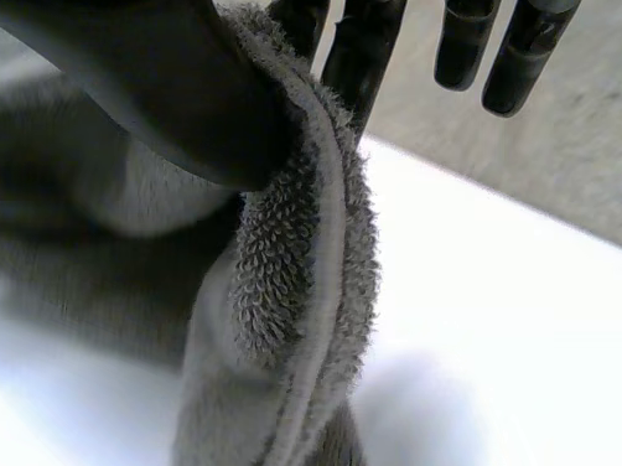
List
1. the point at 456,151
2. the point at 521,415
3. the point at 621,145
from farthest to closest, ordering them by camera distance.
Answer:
the point at 456,151
the point at 621,145
the point at 521,415

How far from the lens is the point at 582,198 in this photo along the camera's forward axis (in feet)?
2.063

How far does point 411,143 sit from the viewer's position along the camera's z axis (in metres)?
0.760

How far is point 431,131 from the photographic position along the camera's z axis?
0.735 metres

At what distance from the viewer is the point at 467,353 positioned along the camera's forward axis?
40.1cm

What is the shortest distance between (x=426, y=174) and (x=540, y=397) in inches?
14.32

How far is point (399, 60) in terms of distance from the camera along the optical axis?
74.0 cm

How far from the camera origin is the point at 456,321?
427mm

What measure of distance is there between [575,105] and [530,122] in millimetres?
56

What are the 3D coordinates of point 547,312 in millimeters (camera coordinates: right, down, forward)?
(222, 75, 459)

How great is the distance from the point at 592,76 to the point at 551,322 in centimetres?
33.3

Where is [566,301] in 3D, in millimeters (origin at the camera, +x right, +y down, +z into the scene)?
(252, 68, 480)

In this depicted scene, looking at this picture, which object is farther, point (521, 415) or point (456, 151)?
point (456, 151)

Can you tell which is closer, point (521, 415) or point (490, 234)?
point (521, 415)

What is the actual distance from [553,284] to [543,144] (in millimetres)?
230

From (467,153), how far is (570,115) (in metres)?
0.143

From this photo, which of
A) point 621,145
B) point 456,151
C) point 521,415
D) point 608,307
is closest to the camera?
point 521,415

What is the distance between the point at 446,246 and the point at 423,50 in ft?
1.132

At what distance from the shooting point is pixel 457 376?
0.382 m

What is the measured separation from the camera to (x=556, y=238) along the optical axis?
0.591 meters

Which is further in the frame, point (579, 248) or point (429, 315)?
point (579, 248)

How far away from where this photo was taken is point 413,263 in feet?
1.573

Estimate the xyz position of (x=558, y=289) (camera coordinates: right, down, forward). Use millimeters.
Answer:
(251, 57, 495)
